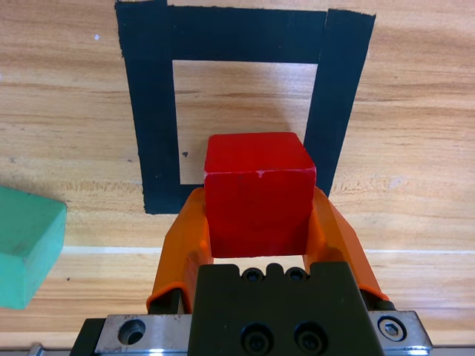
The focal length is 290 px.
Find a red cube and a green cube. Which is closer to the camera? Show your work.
Red cube: at (260, 174), depth: about 10.5 cm
Green cube: at (32, 219), depth: about 14.3 cm
Compare the depths: 10.5 < 14.3
Closer: red cube
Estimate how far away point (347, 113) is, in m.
0.14
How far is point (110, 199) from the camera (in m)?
0.16
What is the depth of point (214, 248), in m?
0.12
